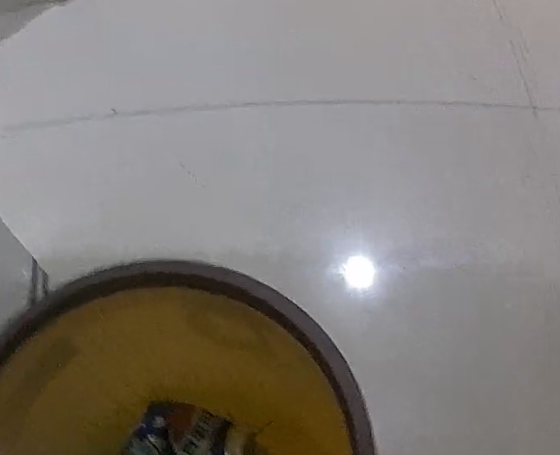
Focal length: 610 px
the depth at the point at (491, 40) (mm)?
Around 818 millimeters
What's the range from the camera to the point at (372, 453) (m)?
Around 0.289 meters
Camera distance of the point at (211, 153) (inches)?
Around 29.0 inches
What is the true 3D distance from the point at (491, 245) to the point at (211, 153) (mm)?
Around 343 millimeters
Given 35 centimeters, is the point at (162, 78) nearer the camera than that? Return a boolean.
False
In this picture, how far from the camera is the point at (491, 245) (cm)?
Around 64.2 centimeters
